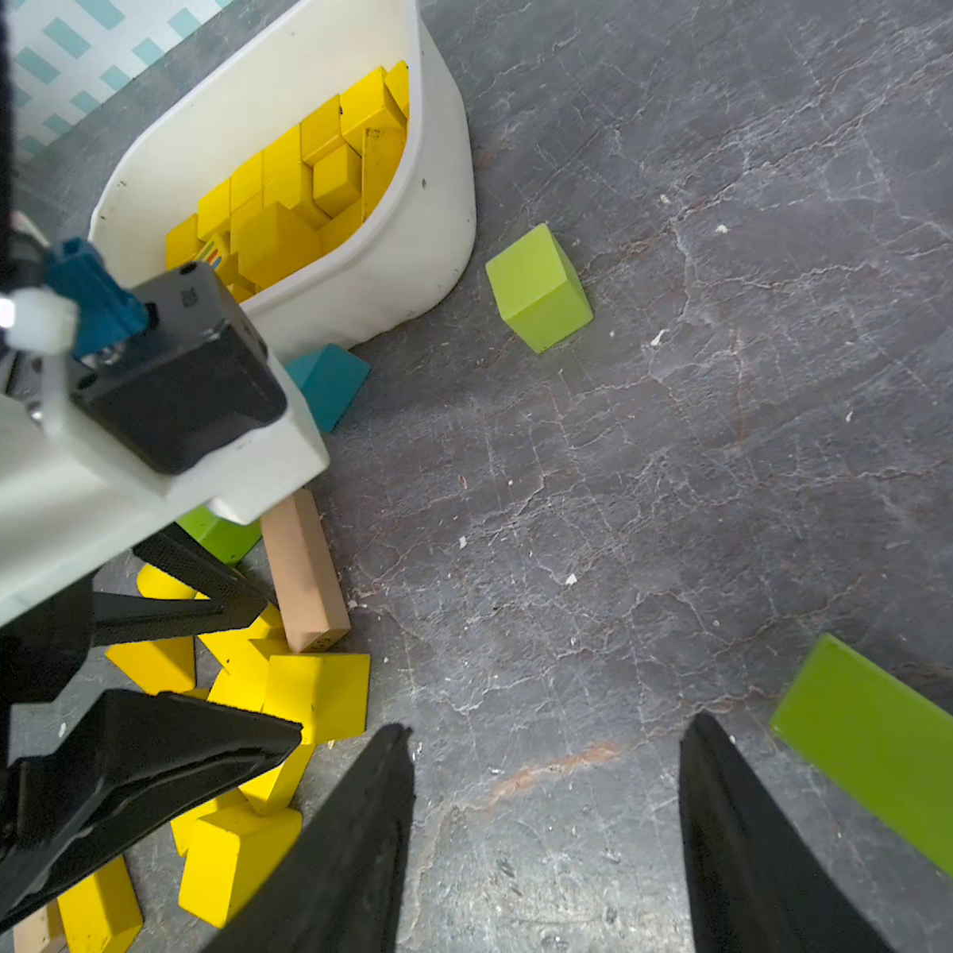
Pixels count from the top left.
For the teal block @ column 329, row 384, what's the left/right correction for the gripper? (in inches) 4.2 inches to the left
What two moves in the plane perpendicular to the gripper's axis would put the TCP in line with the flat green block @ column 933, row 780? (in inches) 3.6 inches to the right and 1.2 inches down
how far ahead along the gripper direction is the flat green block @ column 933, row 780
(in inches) 0.7 inches
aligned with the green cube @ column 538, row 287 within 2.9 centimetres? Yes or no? No
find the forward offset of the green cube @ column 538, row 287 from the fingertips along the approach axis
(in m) 0.152 metres
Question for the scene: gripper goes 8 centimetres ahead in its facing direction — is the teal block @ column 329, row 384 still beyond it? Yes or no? Yes
